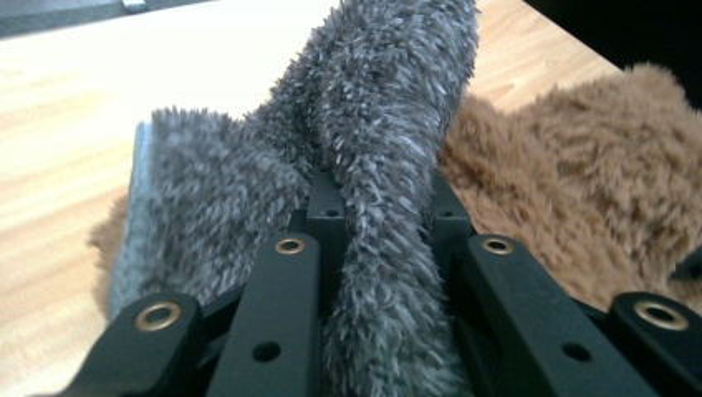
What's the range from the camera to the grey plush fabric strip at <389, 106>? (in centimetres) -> Looks like 9.6 cm.
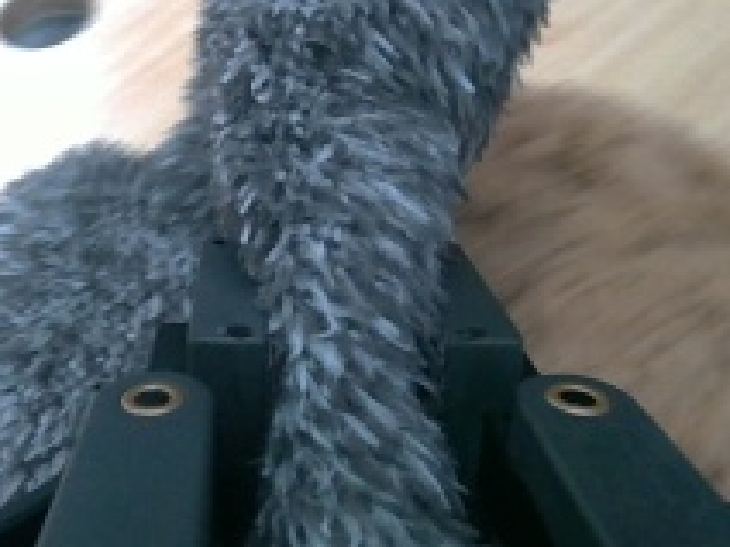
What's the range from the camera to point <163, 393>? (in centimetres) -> Looks like 7.5 cm.
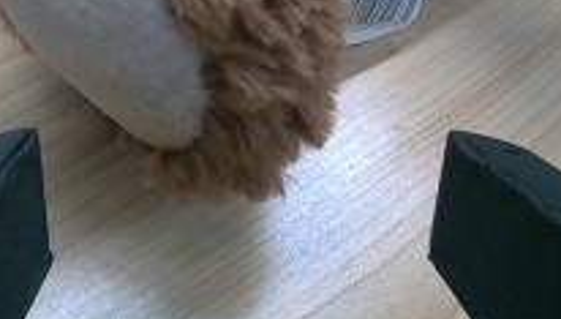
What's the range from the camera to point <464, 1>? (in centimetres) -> Looks like 21.8 cm.
